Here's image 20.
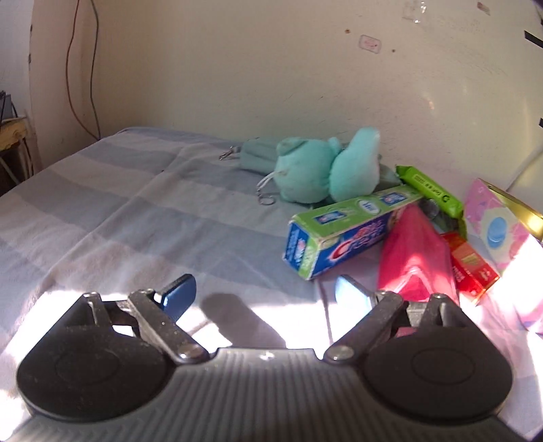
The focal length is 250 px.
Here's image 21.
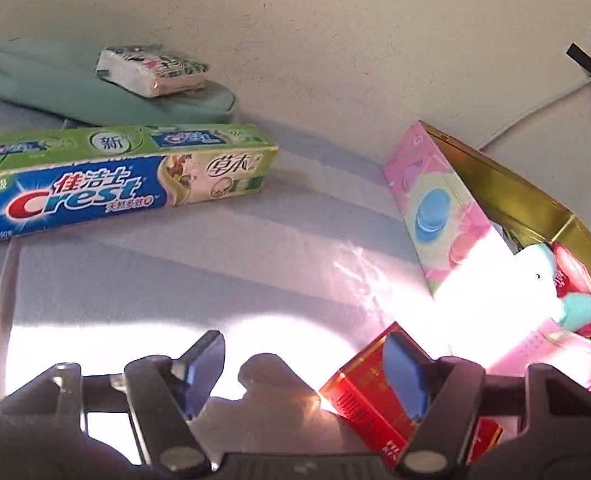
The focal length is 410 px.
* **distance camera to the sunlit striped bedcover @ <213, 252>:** 22.4 cm
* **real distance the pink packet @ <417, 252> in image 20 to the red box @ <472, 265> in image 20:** 10.7 cm
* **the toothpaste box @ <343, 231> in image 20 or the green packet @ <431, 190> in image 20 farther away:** the green packet
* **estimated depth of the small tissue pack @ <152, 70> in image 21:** 23.3 cm
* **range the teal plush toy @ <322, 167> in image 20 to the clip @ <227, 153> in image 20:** 16.8 cm
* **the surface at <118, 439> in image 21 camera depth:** 12.1 cm
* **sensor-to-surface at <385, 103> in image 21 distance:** 41.9 cm
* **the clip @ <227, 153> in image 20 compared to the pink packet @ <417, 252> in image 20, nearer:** the pink packet
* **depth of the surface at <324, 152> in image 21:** 40.1 cm
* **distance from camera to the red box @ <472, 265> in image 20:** 18.9 cm
